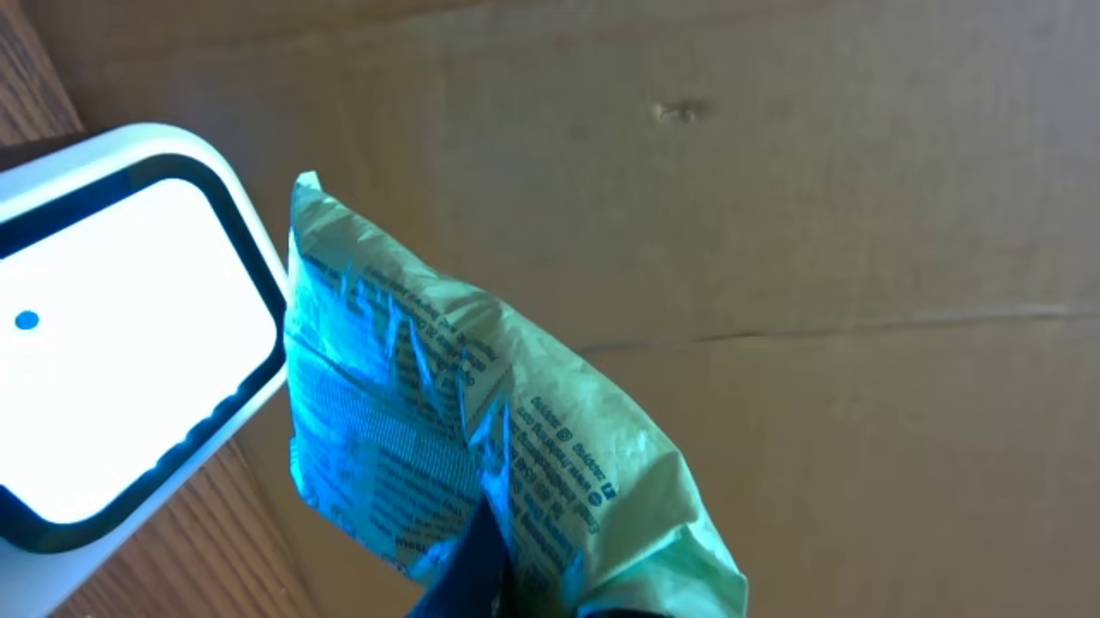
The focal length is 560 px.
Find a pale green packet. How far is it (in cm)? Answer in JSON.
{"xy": [490, 455], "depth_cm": 8.3}
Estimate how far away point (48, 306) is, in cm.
11.8
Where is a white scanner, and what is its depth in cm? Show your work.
Pixel: (122, 344)
Opposite edges: (143, 124), (143, 521)
Size in pixels = 521 - 124 = 397 px
True size ~ 9.7 cm
Depth = focal length * true size / size in pixels = 560 * 9.7 / 397 = 13.7 cm
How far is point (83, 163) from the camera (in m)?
0.119
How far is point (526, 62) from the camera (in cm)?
20.3
